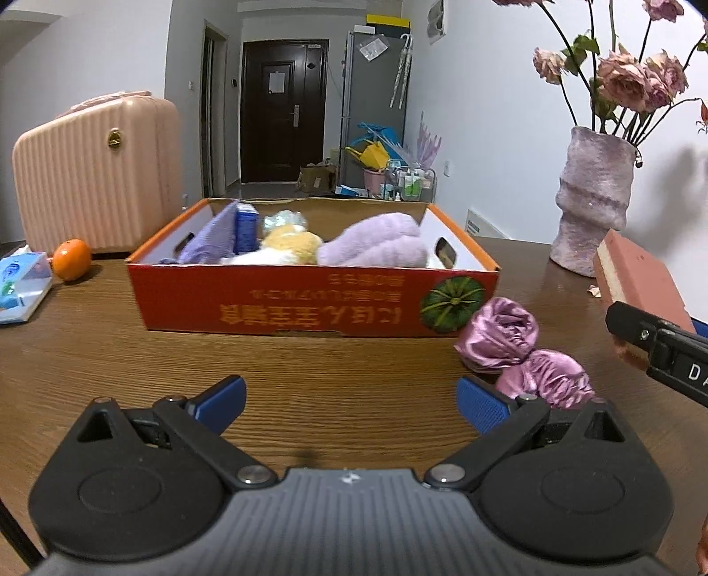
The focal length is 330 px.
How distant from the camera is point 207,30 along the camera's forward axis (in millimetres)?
2338

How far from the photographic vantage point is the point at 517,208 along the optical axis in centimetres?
102.5

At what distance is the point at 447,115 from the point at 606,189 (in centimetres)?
154.1

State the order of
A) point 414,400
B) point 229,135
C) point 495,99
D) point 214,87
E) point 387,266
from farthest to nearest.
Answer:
point 229,135, point 214,87, point 495,99, point 387,266, point 414,400

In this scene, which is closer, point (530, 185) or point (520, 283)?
point (520, 283)

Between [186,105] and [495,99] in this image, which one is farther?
[186,105]

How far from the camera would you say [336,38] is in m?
3.444

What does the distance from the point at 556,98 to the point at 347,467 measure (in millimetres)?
1064

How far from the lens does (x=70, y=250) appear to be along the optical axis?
1.067 feet

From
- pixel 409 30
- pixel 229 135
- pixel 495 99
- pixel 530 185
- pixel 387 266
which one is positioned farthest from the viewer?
pixel 229 135

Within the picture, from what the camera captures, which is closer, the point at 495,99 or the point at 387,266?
the point at 387,266

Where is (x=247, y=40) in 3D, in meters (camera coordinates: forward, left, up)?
(3.314, 1.418, 3.453)

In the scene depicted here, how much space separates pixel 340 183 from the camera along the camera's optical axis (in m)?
3.001

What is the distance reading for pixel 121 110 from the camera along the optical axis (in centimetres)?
30.1

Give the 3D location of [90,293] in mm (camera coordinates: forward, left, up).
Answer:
(319, 326, 4)

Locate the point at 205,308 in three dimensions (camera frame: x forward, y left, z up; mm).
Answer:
(261, 123, -10)

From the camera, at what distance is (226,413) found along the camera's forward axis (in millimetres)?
115

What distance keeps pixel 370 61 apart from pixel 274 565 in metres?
3.051

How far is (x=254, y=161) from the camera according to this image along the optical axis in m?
4.285

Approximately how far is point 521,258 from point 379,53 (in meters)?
2.681

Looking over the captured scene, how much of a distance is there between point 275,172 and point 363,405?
4711 mm

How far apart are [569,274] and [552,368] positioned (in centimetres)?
34.4

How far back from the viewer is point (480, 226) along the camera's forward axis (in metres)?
1.282
